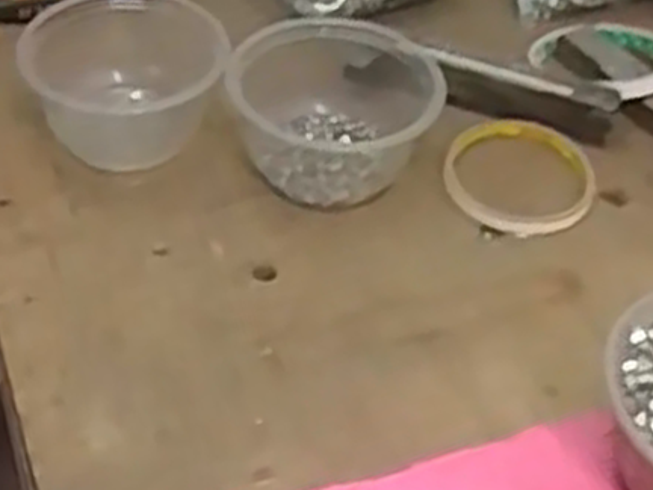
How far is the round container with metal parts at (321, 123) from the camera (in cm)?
65.6
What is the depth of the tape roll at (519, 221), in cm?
65.1
